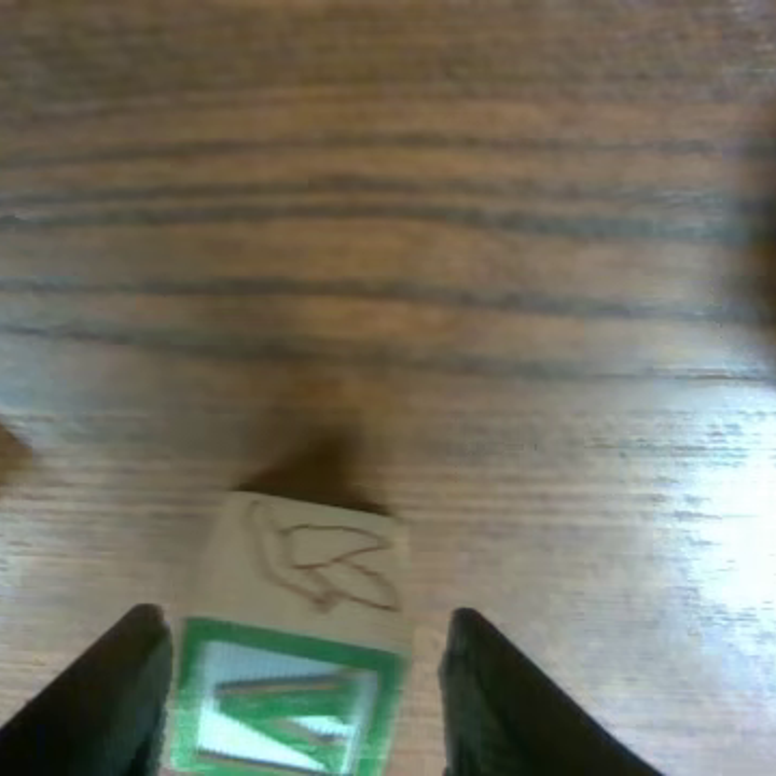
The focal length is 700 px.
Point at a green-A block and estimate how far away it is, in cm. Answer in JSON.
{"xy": [287, 703], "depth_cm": 8.8}
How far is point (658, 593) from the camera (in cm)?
11.6
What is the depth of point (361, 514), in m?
0.113
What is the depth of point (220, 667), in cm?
8.7
